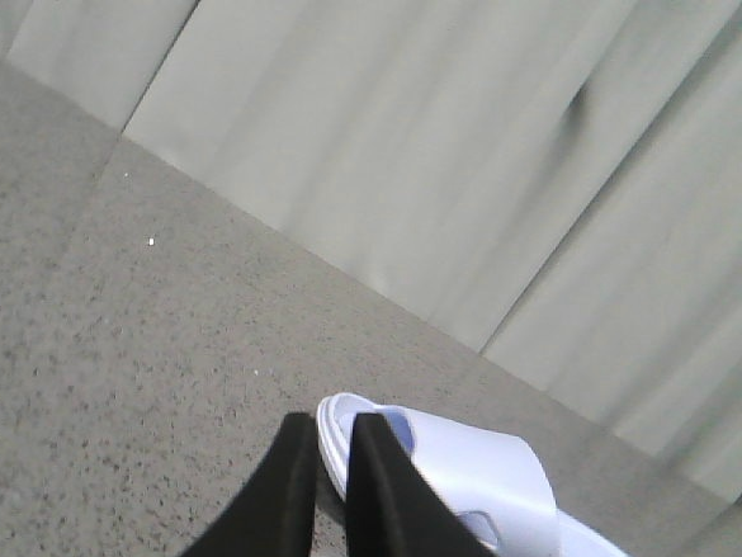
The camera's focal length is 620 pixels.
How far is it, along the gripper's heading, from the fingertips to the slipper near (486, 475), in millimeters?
169
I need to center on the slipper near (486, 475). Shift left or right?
right
